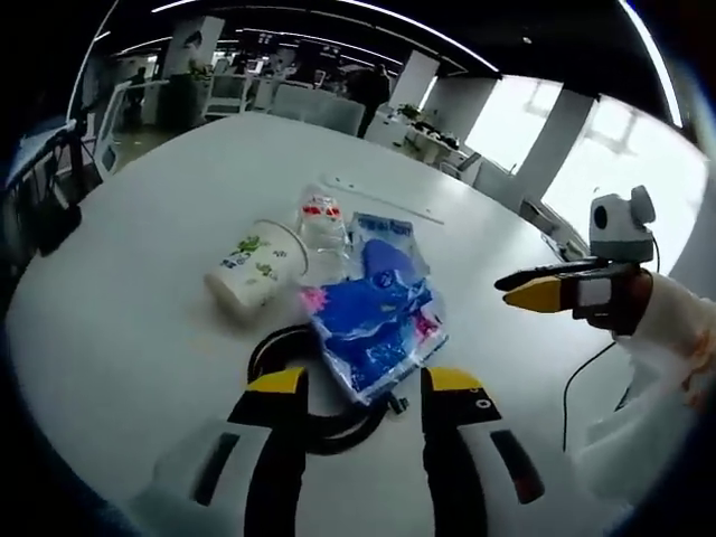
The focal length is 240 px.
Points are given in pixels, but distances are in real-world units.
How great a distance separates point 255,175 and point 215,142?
22.4 cm

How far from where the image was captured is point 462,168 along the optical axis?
263.9cm

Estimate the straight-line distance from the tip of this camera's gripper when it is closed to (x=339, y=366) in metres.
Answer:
0.039

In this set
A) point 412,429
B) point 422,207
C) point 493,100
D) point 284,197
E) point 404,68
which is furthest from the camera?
point 404,68

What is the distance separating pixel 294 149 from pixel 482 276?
548mm

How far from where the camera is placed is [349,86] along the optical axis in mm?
2004

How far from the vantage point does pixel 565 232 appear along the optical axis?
1762mm

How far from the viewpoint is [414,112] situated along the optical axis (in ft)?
9.901

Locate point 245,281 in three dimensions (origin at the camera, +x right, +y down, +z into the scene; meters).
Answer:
(-0.092, 0.012, 0.165)

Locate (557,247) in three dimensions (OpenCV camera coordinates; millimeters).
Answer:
(1262, -116, 1166)

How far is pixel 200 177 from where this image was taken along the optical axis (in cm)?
32.2

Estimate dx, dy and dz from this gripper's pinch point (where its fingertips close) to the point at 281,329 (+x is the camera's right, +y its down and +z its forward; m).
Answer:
(-0.067, 0.003, 0.059)

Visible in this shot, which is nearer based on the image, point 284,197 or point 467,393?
point 467,393

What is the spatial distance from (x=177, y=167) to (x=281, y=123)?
0.547 meters

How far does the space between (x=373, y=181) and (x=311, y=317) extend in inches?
18.03

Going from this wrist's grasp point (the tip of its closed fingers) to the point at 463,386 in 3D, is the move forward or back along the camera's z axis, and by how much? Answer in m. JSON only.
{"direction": "back", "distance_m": 0.040}

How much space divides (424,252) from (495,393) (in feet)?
0.837

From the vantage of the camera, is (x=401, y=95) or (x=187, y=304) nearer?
(x=187, y=304)

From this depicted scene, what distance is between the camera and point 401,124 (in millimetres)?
2733

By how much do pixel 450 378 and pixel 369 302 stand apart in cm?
13.6

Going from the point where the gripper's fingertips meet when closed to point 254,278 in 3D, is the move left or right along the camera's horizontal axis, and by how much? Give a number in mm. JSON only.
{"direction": "left", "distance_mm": 84}

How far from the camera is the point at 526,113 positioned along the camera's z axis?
2351mm

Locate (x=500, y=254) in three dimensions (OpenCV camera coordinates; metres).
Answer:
(0.362, -0.029, 0.557)

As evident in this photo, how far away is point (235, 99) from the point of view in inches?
66.89

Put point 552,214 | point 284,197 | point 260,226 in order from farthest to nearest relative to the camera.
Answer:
1. point 552,214
2. point 284,197
3. point 260,226

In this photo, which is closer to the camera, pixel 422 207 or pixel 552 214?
pixel 422 207

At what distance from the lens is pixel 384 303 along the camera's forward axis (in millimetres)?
223
